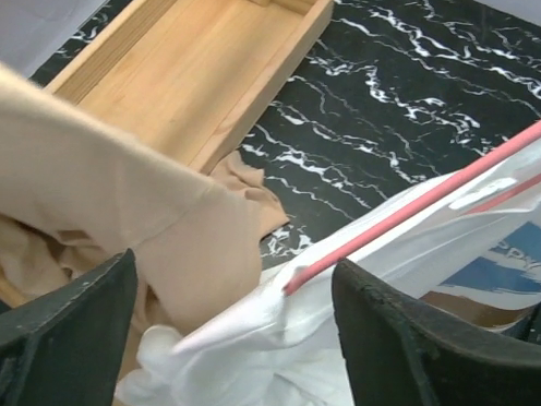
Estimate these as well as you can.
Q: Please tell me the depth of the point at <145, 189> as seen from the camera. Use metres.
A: 0.162 metres
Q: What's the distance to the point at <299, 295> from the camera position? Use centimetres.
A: 17.7 centimetres
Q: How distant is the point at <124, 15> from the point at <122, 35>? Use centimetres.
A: 2.6 centimetres
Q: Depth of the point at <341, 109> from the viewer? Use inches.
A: 23.3 inches
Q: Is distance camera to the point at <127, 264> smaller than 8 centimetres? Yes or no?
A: no
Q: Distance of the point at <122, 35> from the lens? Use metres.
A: 0.586 metres
